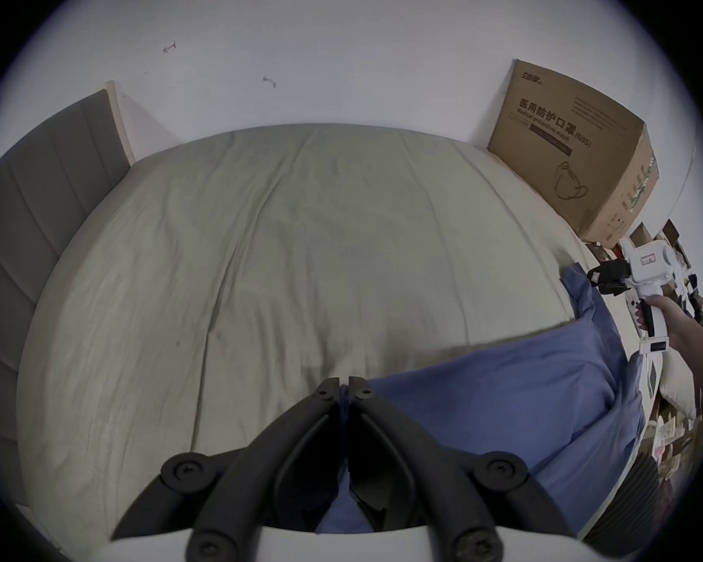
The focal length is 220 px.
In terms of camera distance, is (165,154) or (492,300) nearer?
(492,300)

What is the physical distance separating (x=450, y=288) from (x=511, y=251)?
0.582 ft

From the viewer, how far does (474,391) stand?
0.166 metres

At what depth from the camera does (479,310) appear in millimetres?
237

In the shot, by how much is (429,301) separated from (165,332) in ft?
0.946

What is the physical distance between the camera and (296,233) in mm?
280

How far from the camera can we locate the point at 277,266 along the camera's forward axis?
0.799ft

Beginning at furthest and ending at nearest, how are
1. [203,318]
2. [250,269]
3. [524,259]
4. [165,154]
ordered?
[165,154]
[524,259]
[250,269]
[203,318]

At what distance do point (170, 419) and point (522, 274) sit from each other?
48.1 cm

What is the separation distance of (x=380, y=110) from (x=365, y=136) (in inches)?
8.57

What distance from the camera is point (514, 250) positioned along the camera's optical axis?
12.70 inches

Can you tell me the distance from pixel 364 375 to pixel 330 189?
0.297 metres

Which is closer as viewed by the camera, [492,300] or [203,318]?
[203,318]

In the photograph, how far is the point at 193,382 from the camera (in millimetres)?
154

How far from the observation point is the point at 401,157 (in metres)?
0.492

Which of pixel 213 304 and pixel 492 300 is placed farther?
pixel 492 300

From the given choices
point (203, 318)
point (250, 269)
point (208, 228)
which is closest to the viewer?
point (203, 318)

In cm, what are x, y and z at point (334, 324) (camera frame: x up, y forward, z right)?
(-4.1, 20.8, -1.6)

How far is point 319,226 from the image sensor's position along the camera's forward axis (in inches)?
11.51

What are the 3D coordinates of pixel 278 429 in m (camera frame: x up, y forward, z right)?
(-0.051, 0.062, -0.024)

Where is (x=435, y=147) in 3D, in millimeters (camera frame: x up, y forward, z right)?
(435, 612, 274)

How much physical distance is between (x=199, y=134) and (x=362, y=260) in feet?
2.659

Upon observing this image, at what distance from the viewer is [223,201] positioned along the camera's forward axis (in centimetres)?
31.7
